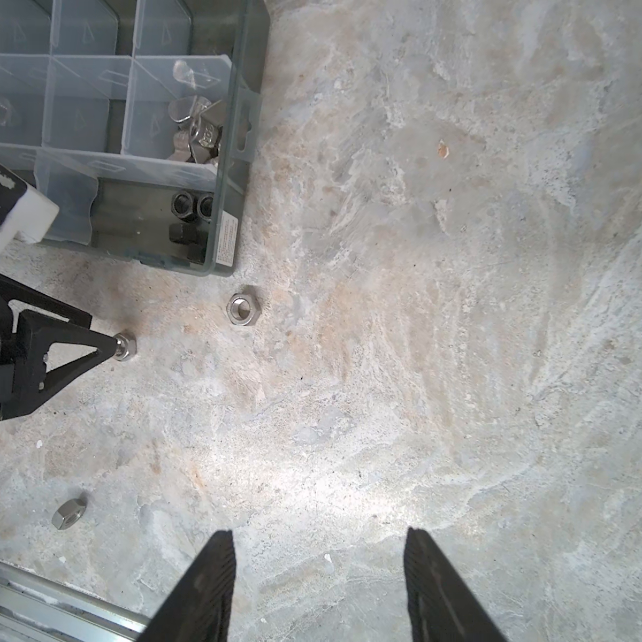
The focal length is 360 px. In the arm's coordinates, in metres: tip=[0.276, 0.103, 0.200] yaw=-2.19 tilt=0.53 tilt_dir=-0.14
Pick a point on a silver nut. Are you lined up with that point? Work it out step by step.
Silver nut: at (70, 511)
Where the gripper would land: (378, 415)
Gap right in the image ≈ -0.283 m
Gap up in the image ≈ -0.092 m
Image right, in the arm's axes = (cos(yaw), sin(yaw)) = (cos(-2.19), sin(-2.19)) = (-0.580, -0.814)
Image up, in the arm's axes = (-sin(yaw), cos(yaw)) = (0.814, -0.580)
Move = gap right * image right + gap up * image up = -0.283 * (-0.580, -0.814) + (-0.092) * (0.814, -0.580) = (0.089, 0.284) m
New position = tip + move = (0.276, 0.103) + (0.089, 0.284) = (0.365, 0.387) m
Distance to move = sqrt(0.089^2 + 0.284^2) = 0.298 m
Lined up (within 0.02 m)? 0.298 >= 0.02, so no
